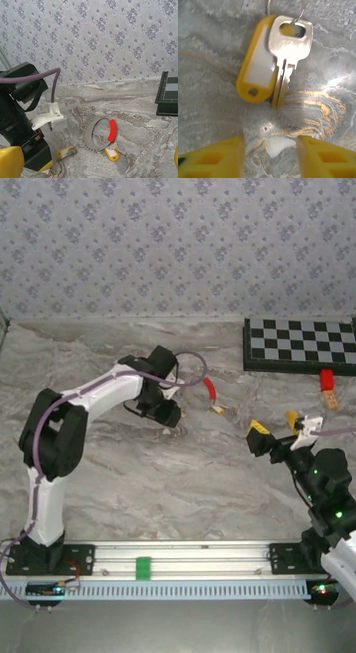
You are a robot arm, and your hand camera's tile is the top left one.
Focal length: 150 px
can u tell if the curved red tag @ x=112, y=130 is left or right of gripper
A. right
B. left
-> A
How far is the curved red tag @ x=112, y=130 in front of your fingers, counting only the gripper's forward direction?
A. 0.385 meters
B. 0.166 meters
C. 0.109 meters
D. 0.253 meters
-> D
